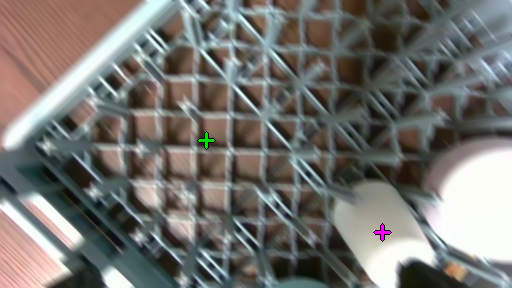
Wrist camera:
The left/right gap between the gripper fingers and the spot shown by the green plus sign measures 4.4 cm left.
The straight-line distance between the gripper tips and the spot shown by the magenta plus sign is 20.9 cm.
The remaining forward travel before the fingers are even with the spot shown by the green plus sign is 25.3 cm.
